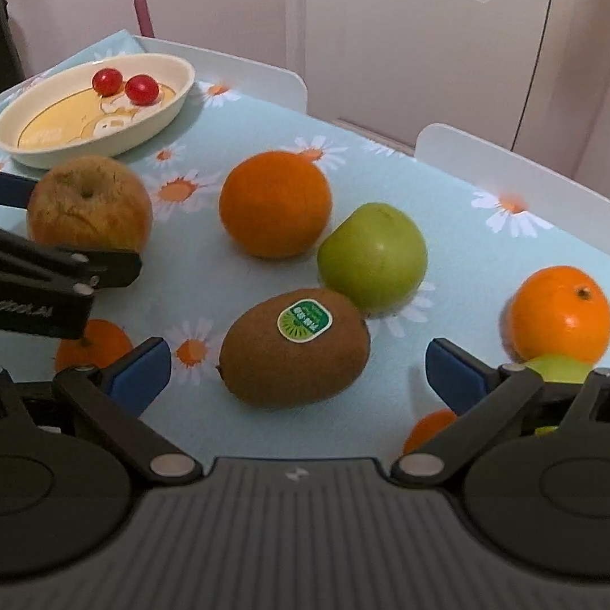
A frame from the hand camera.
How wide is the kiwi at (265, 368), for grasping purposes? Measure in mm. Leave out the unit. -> 64
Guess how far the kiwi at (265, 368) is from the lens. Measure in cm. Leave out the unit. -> 16.0
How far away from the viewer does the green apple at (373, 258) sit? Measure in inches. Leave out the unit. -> 7.4
